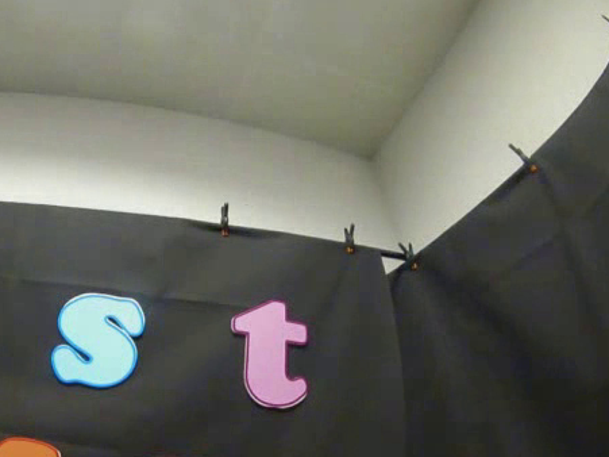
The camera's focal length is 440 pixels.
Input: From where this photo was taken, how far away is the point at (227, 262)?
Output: 94 cm
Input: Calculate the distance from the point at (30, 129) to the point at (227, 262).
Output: 141 cm
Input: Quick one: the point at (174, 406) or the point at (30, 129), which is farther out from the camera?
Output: The point at (30, 129)
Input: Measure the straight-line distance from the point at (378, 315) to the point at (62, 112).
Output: 174 cm
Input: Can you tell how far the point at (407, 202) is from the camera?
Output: 232 cm
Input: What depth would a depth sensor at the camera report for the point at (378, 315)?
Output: 104 cm
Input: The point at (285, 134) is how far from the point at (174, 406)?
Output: 202 cm
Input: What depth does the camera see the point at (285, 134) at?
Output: 247 cm
